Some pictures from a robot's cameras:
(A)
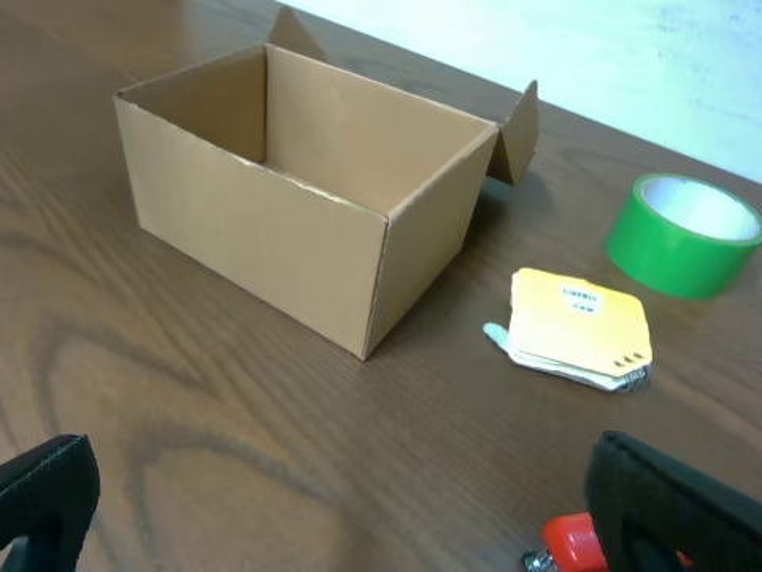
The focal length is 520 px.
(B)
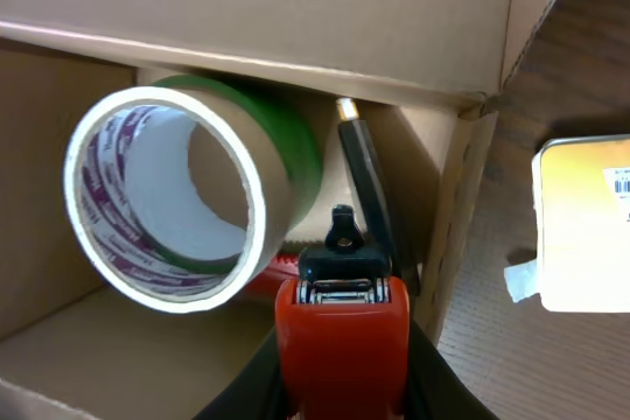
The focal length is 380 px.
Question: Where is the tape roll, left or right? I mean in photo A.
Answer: right

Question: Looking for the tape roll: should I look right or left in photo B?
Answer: left

